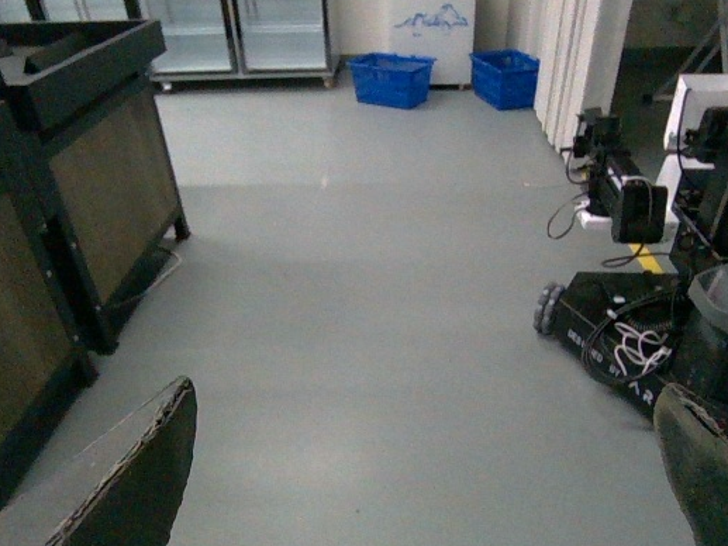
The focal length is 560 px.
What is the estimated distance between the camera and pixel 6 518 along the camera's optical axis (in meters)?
0.068

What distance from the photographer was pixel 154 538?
8.5cm

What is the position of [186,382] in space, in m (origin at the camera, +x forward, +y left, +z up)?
(0.101, 0.032, -0.020)

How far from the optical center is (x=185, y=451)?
95 millimetres

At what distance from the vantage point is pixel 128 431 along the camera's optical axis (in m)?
0.083

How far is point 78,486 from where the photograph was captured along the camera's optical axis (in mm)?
72

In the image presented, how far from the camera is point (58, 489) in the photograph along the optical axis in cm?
7.2

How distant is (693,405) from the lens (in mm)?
88

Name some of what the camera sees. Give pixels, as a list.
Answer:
- white freezer (431, 9)

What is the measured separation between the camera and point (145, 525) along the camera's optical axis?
83mm
